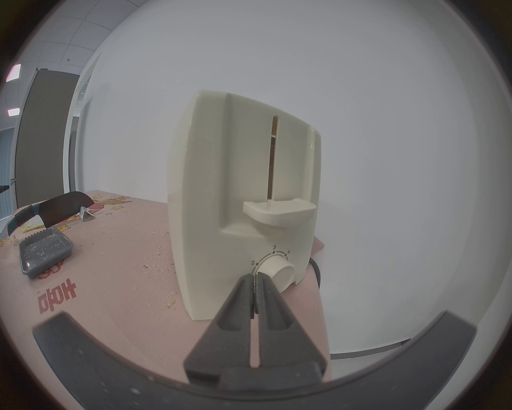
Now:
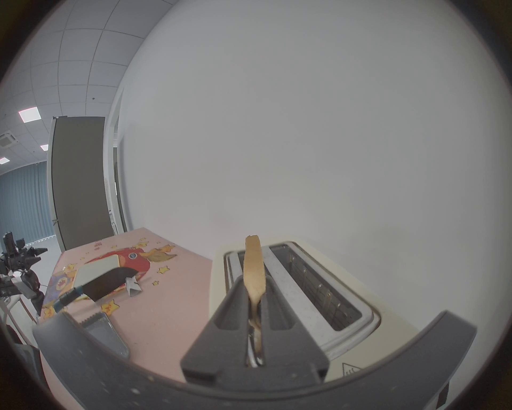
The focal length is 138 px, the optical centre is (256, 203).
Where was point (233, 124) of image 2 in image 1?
[205, 84]
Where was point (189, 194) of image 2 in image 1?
[154, 140]
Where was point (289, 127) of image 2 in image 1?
[245, 89]
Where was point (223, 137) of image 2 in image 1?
[194, 93]
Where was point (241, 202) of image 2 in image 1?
hidden
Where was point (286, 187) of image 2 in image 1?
hidden
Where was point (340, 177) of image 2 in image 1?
hidden
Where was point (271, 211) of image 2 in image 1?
hidden
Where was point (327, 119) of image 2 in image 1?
[271, 86]
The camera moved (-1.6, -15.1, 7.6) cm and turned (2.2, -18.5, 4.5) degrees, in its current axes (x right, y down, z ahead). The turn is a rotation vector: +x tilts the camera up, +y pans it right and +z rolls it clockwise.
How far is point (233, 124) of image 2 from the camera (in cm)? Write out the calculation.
In image 1: (205, 84)
Lens distortion: too large to triangulate
Depth by eye: about 30.0 cm
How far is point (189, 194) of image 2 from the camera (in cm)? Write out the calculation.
In image 1: (154, 140)
Lens distortion: too large to triangulate
Depth by eye: about 42.4 cm
